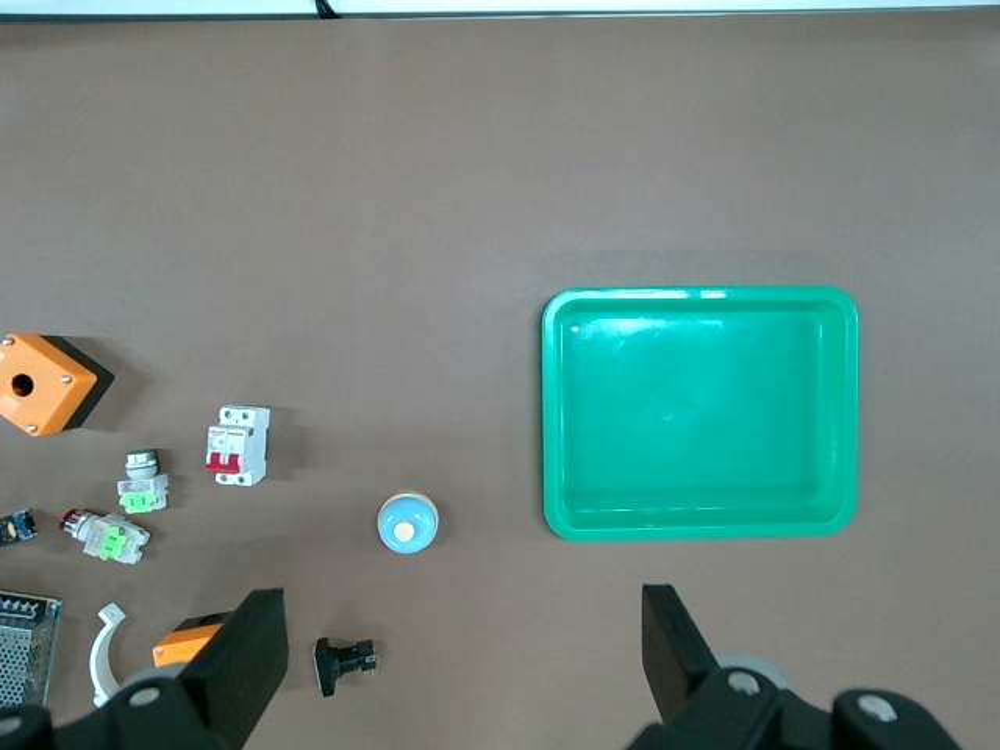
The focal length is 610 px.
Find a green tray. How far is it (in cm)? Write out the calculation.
Location: (561, 407)
Edge pixels: (541, 415), (856, 411)
Size in the image = sqrt((856 - 541)**2 + (415 - 411)**2) = 315 px
Physical size ~ 33.6 cm
Distance = focal length * physical size / size in the image = 610 * 33.6 / 315 = 65.1 cm
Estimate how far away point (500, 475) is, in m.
0.656
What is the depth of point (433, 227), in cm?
64.2
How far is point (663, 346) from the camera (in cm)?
65.3
